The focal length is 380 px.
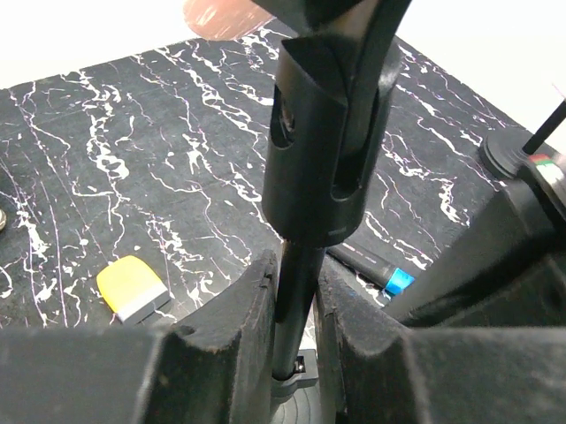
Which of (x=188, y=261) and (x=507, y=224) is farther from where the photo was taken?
(x=188, y=261)

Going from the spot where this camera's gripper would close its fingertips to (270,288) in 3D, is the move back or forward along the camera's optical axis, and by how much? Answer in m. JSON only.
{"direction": "back", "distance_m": 0.037}

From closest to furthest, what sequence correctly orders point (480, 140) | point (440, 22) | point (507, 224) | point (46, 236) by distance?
point (507, 224)
point (46, 236)
point (480, 140)
point (440, 22)

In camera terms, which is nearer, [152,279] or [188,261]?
[152,279]

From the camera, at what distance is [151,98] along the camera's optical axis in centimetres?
49.6

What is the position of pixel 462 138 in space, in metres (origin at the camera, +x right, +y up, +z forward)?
(0.256, 0.105, 0.534)

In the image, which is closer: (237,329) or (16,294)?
(237,329)

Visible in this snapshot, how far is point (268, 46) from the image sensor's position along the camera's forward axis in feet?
1.977

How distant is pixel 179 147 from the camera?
453 mm

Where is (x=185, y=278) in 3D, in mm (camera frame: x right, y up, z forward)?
(-90, -62, 358)

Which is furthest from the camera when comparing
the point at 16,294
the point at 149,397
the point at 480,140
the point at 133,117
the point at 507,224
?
the point at 480,140

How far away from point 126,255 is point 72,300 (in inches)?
2.28

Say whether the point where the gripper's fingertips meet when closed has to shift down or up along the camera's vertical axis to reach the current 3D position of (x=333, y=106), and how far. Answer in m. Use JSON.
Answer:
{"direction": "up", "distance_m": 0.040}

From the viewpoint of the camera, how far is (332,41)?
0.074 meters

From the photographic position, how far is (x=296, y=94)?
0.076 metres

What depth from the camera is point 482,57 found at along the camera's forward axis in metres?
0.622

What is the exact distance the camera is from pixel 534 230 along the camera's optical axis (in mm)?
119

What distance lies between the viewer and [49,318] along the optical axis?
32.2 centimetres

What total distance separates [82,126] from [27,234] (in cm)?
14.9

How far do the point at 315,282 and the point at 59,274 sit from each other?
0.313 metres

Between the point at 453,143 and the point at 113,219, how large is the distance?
0.441 meters

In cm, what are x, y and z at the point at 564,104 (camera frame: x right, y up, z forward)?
(33.6, 12.8, 43.7)

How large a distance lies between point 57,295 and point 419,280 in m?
0.307

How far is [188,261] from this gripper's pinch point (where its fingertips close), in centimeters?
24.0

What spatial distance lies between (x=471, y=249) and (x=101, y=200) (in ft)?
1.188

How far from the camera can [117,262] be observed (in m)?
0.336

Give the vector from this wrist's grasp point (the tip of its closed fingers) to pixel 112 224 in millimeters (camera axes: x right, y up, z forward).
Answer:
(-171, 7, 232)
